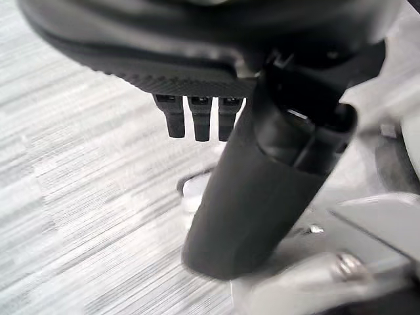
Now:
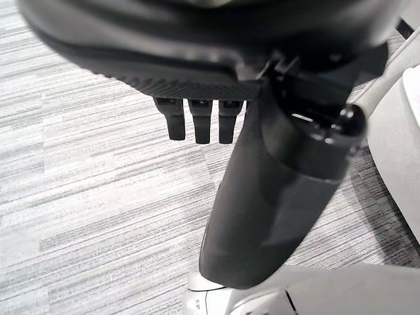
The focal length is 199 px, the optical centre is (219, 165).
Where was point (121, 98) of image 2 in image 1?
[117, 119]
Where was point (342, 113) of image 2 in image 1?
on the gripper
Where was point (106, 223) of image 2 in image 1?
[148, 273]
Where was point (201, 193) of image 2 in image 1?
hidden
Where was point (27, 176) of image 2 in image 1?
[38, 239]
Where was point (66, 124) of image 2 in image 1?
[61, 166]
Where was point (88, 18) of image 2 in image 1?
on the gripper
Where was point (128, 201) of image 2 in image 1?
[164, 245]
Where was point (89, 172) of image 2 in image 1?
[110, 220]
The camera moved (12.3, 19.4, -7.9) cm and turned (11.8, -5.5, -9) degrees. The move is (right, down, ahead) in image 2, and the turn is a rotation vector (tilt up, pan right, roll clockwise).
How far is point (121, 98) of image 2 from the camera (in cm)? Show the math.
Same point in image 1: (117, 119)
Lens distortion: small
Corrected for the turn = (117, 119) rotated by (-11.8, 5.5, 9) degrees = (147, 149)
Shift in y = 149 − 98 = 51 px
Pixels from centre = 149 − 165 = -16 px
Depth = (focal length × move down − pixels from centre × move ahead) ÷ shift = (199 × 19.4 − (-16) × (-7.9)) ÷ 51 = (3860.6 − 126.4) ÷ 51 = 3734.2 ÷ 51 = 73.2 cm
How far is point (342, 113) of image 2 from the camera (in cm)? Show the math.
Same point in image 1: it moves with the camera, so can't triangulate
Depth by eye ≈ 5.2 cm
